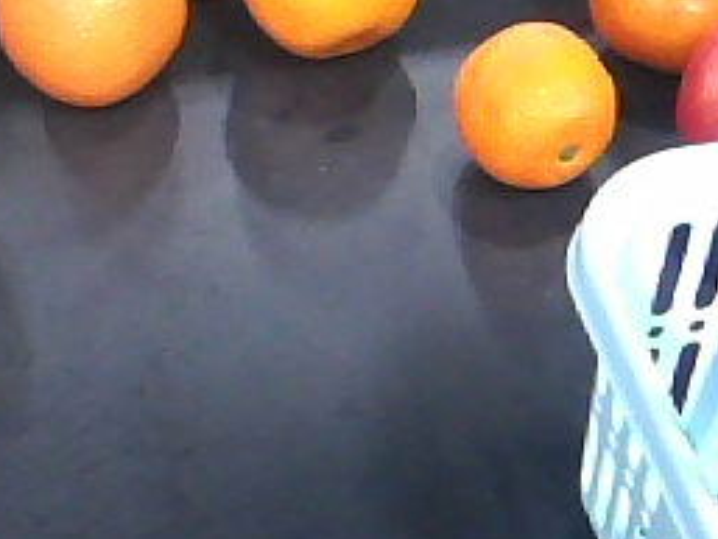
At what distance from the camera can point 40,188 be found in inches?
25.93

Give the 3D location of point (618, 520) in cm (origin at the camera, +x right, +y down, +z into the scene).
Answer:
(9.0, 8.8, 48.4)

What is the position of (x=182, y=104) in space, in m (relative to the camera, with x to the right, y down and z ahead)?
(-0.090, -0.083, 0.705)

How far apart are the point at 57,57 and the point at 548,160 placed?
0.236m

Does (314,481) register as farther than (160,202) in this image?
No

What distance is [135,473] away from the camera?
548 millimetres

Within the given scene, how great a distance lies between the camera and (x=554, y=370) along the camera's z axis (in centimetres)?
59.5

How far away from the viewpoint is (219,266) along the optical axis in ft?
2.065

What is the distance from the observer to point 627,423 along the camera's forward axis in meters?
0.449

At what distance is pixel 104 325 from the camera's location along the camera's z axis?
0.602m

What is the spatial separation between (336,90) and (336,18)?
47 mm

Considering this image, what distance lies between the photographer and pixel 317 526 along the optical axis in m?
0.535

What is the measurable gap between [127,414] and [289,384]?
70mm

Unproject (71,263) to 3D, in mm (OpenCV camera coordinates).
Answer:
(-131, -3, 626)

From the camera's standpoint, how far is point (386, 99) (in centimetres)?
71.3

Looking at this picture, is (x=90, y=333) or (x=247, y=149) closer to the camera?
(x=90, y=333)

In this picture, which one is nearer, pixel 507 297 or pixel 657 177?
pixel 657 177

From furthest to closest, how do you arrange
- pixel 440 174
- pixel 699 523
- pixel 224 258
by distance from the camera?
pixel 440 174
pixel 224 258
pixel 699 523

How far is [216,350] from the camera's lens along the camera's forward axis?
23.42 inches

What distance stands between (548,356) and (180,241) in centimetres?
17.6

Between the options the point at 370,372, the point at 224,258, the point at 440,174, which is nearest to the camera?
the point at 370,372

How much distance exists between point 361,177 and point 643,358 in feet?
0.926

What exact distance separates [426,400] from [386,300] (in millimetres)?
58
